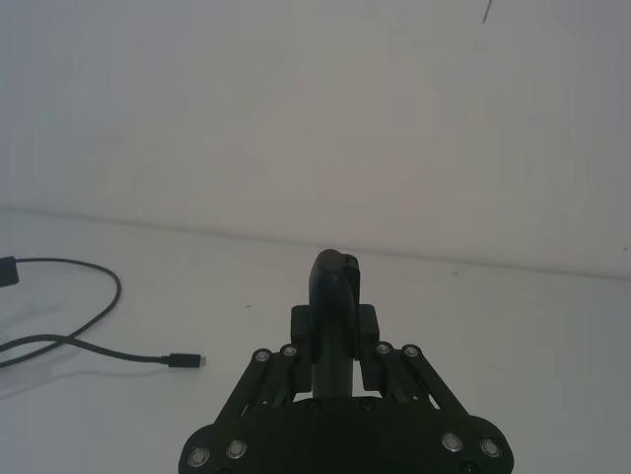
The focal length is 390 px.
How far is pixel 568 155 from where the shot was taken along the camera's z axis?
46.3 centimetres

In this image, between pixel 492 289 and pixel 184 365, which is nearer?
pixel 184 365

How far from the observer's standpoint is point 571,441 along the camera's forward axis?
0.290 m

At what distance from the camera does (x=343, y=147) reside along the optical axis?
0.491 meters

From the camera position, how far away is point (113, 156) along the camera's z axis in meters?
0.537

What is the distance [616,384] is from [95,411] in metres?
0.434

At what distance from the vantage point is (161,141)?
0.517m

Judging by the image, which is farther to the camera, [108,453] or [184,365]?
[184,365]

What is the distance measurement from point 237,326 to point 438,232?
30.2 centimetres

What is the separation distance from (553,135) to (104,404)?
20.99 inches

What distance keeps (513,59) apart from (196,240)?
0.425 meters

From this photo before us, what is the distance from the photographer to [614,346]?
37.4 centimetres

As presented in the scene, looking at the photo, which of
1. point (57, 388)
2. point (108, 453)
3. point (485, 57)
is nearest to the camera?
point (108, 453)

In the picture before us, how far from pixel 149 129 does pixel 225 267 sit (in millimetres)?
220

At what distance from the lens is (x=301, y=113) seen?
1.560ft

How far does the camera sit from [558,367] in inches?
13.74

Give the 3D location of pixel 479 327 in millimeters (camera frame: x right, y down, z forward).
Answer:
(163, 91, 387)

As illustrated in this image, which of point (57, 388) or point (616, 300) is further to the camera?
point (616, 300)

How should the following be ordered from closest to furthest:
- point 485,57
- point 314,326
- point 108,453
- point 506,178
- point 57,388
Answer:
point 314,326 → point 108,453 → point 57,388 → point 485,57 → point 506,178

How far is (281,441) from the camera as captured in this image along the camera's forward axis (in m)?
0.098

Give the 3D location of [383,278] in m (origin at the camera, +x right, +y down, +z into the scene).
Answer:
(0.075, 0.048, 0.445)

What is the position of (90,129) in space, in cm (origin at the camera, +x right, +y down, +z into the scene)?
(-30.9, -14.6, 52.3)
